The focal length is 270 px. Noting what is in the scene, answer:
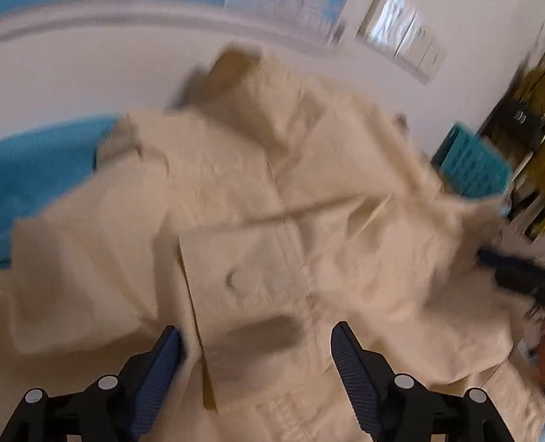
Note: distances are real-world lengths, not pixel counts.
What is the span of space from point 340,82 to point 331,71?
0.089ft

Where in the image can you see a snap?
[238,279]

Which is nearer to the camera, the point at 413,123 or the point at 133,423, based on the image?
the point at 133,423

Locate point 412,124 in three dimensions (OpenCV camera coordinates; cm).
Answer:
(30.6, -21.9, 51.9)

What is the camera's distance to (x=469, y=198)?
66.0 cm

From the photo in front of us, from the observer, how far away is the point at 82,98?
17.3 centimetres

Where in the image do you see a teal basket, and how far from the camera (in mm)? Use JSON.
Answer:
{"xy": [473, 166], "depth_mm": 623}

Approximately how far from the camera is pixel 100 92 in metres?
0.18

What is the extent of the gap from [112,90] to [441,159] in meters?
0.84

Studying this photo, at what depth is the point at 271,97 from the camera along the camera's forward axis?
0.18m

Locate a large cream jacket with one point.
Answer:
(254, 201)

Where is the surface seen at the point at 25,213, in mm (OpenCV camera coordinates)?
(-190, -14, 148)

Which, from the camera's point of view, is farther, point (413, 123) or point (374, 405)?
point (413, 123)

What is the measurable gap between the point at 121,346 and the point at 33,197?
16.3 centimetres

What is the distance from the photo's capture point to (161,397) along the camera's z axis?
0.07 m

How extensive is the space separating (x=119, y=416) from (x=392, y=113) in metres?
0.54

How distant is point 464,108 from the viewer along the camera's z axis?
60.8cm

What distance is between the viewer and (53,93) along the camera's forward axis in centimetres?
15.0

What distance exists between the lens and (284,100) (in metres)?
0.18

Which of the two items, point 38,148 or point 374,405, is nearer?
point 374,405
